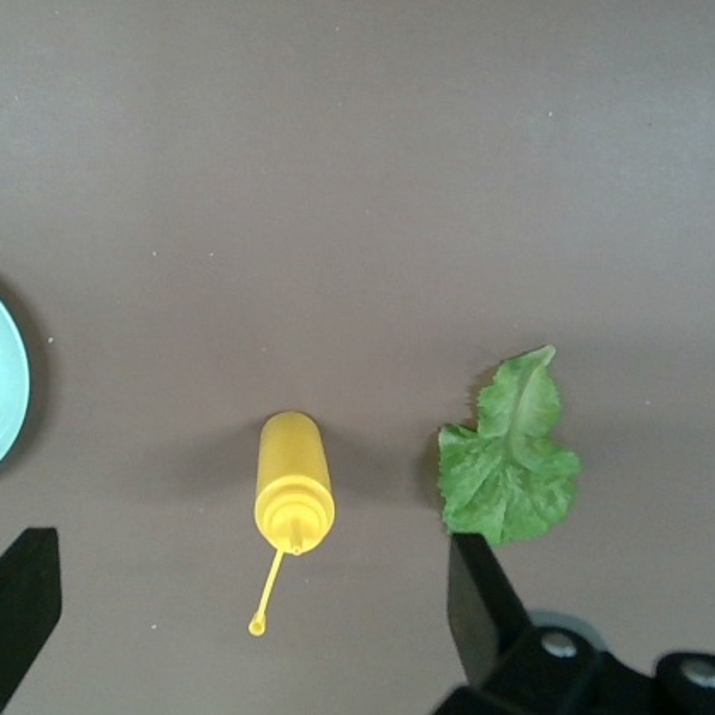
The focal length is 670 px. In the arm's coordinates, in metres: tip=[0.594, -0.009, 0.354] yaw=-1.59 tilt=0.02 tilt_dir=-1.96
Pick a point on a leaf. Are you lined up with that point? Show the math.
Leaf: pixel (508, 475)
Going straight down, the gripper lands at: (275, 326)
Error right in the image: about 0.184 m
Error up in the image: about -0.124 m
Image right, in the arm's axes = (cos(yaw), sin(yaw)) = (cos(-1.59), sin(-1.59)) = (-0.019, -1.000)
Image up, in the arm's axes = (-sin(yaw), cos(yaw)) = (1.000, -0.019)
Move = error right * image right + error up * image up = 0.184 * (-0.019, -1.000) + (-0.124) * (1.000, -0.019) = (-0.127, -0.182) m
Goal = tip + move = (0.594, -0.009) + (-0.127, -0.182) = (0.467, -0.191) m
Distance to move = sqrt((-0.127)^2 + (-0.182)^2) = 0.222 m
Lined up (within 0.02 m)? 0.222 >= 0.02, so no
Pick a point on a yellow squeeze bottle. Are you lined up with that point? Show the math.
Yellow squeeze bottle: pixel (294, 501)
Going straight down, the gripper lands at: (275, 326)
Error right in the image: about 0.011 m
Error up in the image: about -0.081 m
Image right, in the arm's axes = (cos(yaw), sin(yaw)) = (cos(-1.59), sin(-1.59)) = (-0.019, -1.000)
Image up, in the arm's axes = (-sin(yaw), cos(yaw)) = (1.000, -0.019)
Move = error right * image right + error up * image up = 0.011 * (-0.019, -1.000) + (-0.081) * (1.000, -0.019) = (-0.081, -0.009) m
Goal = tip + move = (0.594, -0.009) + (-0.081, -0.009) = (0.513, -0.018) m
Distance to move = sqrt((-0.081)^2 + (-0.009)^2) = 0.081 m
Lined up (within 0.02 m)? 0.081 >= 0.02, so no
